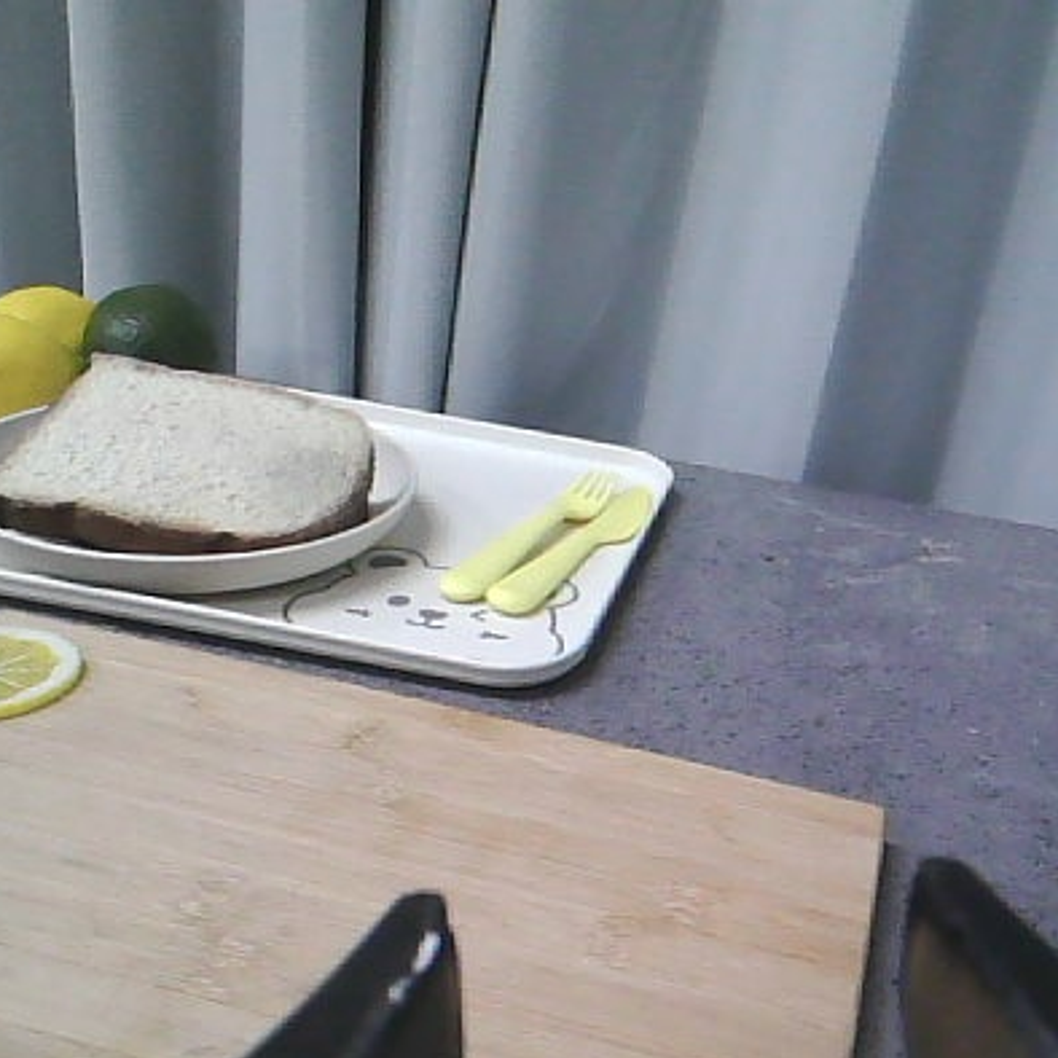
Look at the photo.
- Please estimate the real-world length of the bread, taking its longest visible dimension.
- 139 millimetres.
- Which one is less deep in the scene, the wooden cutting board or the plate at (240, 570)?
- The wooden cutting board.
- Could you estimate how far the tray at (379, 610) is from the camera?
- 543 millimetres.
